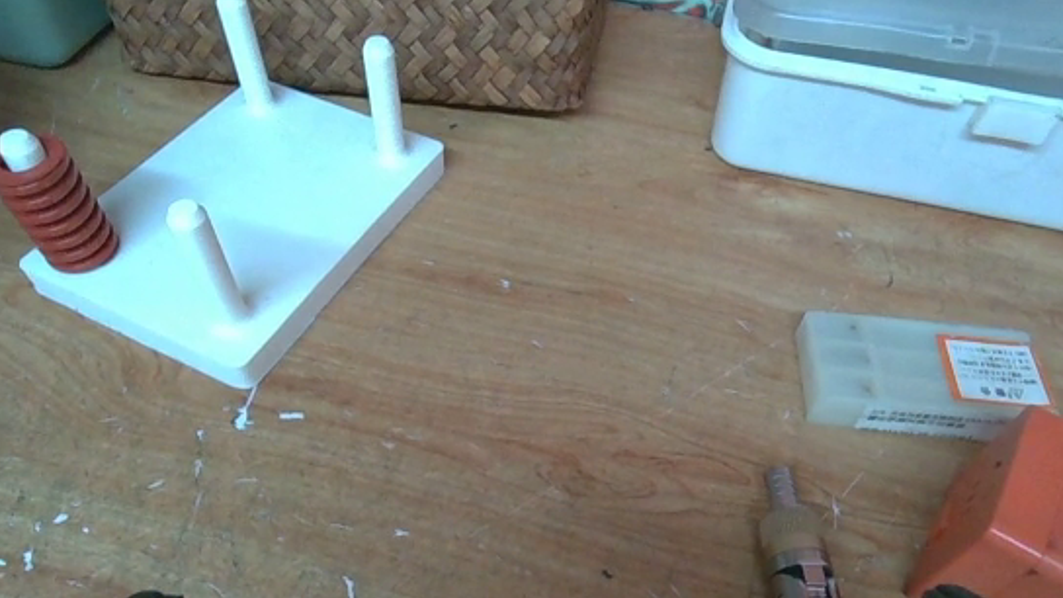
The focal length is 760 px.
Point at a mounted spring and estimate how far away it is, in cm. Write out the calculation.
Location: (49, 200)
Opposite edges: (5, 131), (96, 268)
Size in pixels = sqrt((96 - 5)^2 + (268 - 131)^2) = 164 px
Actual size: about 6.1 cm
Distance from the camera = focal length * actual size / size in pixels = 760 * 6.1 / 164 = 28.3 cm
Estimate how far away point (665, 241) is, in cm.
37.0
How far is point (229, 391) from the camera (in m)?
0.306
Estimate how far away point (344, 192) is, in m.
0.358
